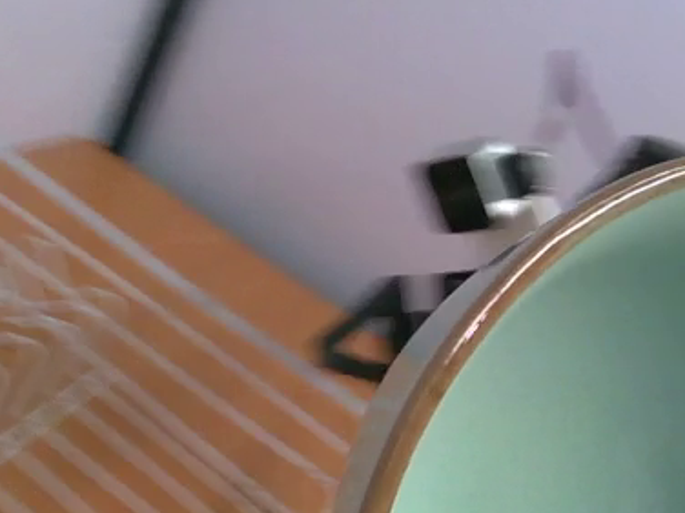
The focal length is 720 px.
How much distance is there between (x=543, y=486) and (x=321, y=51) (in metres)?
0.74

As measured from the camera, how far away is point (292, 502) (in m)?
0.55

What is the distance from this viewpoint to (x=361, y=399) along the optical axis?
71.3cm

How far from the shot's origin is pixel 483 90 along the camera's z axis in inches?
30.22

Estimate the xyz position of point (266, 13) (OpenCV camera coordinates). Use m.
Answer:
(-0.084, -0.269, 0.816)

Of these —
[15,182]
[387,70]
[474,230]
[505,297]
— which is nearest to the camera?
[505,297]

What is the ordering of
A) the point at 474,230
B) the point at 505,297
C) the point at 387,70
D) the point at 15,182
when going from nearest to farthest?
the point at 505,297 < the point at 474,230 < the point at 15,182 < the point at 387,70

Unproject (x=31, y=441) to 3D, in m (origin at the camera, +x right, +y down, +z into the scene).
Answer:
(-0.215, 0.128, 0.480)

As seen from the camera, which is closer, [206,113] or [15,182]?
[15,182]

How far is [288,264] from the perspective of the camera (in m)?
0.89

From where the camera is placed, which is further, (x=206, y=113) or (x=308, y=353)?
(x=206, y=113)

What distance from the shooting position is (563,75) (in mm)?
738

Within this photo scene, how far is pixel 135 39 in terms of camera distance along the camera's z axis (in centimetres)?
84.5

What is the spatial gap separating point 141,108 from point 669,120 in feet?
1.97

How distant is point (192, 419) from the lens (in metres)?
0.57

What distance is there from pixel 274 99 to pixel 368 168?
137mm

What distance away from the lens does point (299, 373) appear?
699 millimetres

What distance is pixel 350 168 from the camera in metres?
0.84

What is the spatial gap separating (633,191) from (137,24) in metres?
0.83

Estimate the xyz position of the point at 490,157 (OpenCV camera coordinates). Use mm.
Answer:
(71, -47, 345)

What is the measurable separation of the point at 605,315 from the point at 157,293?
61.7 centimetres

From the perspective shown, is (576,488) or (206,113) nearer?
(576,488)

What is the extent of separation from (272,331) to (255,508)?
23.6 centimetres
